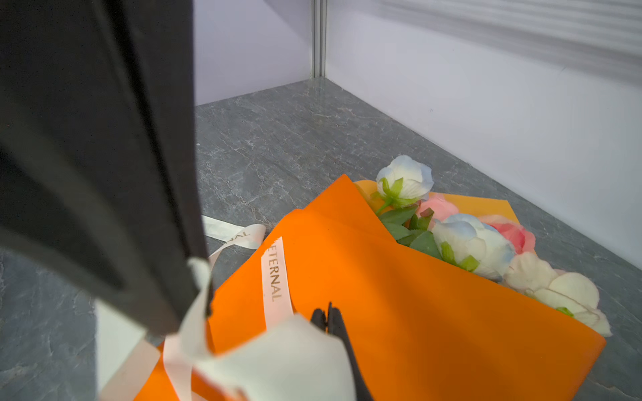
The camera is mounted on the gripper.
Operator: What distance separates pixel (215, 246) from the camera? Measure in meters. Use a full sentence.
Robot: The range from the camera to pixel (215, 246) is 0.292m.
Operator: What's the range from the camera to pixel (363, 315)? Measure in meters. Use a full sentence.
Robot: From the viewpoint of this photo, pixel (363, 315) is 0.208m away.
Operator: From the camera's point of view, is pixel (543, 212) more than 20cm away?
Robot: yep
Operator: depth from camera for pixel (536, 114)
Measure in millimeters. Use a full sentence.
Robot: The distance from the camera to pixel (536, 114) is 344mm.
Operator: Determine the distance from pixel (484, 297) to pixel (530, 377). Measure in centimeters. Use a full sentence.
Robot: Pixel (530, 377) lies at a distance from pixel (484, 297) of about 5.6cm.
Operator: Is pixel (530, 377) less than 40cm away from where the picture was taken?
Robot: yep
